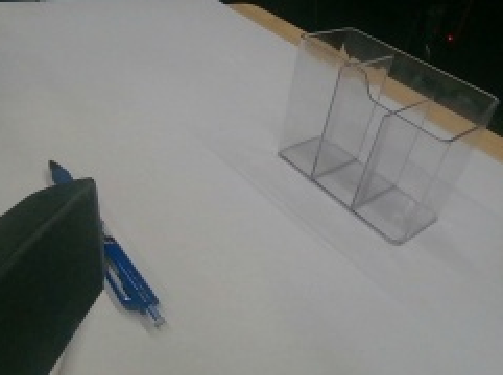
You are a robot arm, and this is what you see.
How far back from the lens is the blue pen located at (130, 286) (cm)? 23.9
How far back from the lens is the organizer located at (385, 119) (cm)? 28.3
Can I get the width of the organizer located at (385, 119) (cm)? 13.0
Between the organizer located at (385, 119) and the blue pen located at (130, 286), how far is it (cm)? 17.9
